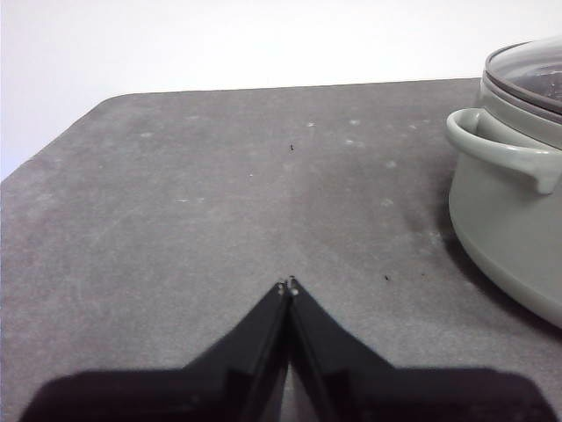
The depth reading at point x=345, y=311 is 281 mm.
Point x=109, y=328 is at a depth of 280 mm.
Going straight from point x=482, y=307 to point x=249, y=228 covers 202 mm.
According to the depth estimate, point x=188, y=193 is 434 mm from the camera.
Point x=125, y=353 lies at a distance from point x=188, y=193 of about 206 mm.
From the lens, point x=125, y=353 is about 261 mm away.
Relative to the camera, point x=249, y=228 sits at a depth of 373 mm.
